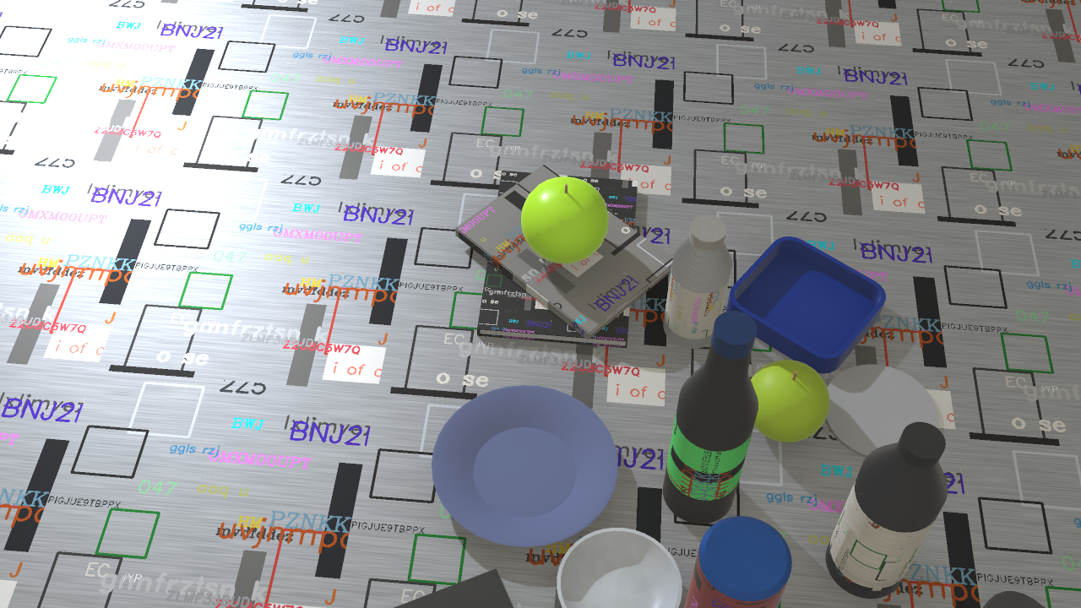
In camera coordinates, the bottle at (713, 426) has a depth of 36.2 inches.
Measured in 3D, the distance from point (594, 128) to the tray at (807, 303) is 12.0 inches.
Straight-line distance, the plate at (524, 466) to the bottle at (713, 426): 8.0 inches.
Point (1061, 332) appears at a camera distance of 45.7 inches.
The straight-line distance between point (688, 562) and point (1061, 332) is 17.1 inches.
The distance from the camera to the tray at (807, 303) is 46.2 inches.
